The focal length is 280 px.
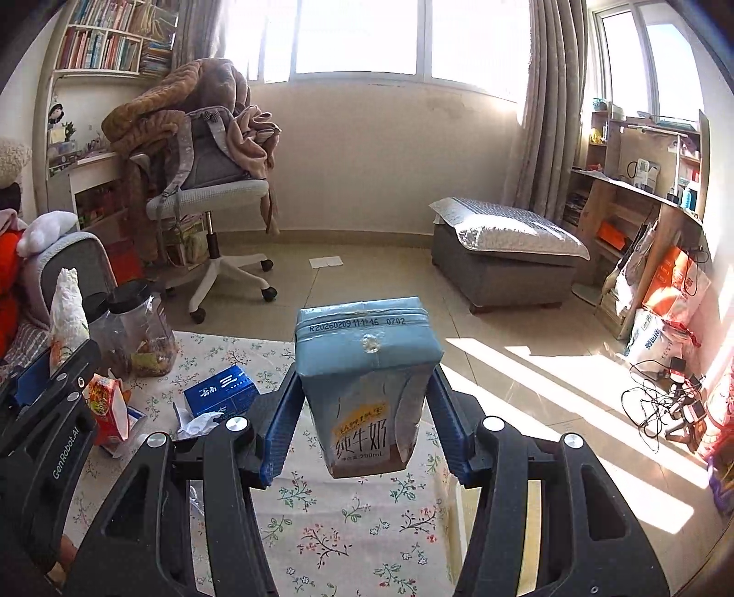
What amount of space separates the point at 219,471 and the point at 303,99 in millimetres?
1771

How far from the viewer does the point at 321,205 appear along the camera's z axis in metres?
1.644

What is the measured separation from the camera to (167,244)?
51.70 inches

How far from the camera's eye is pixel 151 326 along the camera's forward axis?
37.9cm

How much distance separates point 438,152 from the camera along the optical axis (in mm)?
1453

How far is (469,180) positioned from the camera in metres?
1.521

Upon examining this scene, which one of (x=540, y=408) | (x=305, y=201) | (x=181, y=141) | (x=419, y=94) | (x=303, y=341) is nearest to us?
(x=303, y=341)

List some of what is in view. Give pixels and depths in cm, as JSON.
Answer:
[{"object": "blue box", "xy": [220, 391], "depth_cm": 34.8}, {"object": "crumpled tissue", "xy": [197, 420], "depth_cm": 27.7}, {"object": "light blue milk carton", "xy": [367, 368], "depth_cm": 8.9}, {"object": "grey ottoman", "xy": [505, 257], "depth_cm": 99.4}, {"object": "office chair", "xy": [216, 202], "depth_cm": 82.4}]

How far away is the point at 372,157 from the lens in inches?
58.74

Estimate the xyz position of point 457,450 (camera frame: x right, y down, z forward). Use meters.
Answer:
(0.026, 0.044, 0.071)

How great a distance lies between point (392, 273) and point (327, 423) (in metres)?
1.314

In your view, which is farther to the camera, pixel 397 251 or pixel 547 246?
pixel 397 251

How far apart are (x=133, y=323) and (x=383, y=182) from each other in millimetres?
1496

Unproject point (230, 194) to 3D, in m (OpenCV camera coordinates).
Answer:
(-0.468, -0.363, 0.839)

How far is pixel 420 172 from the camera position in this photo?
152.3 centimetres

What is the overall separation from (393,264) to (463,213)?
509 millimetres

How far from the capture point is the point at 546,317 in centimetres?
109.0

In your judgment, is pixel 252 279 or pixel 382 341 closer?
pixel 382 341
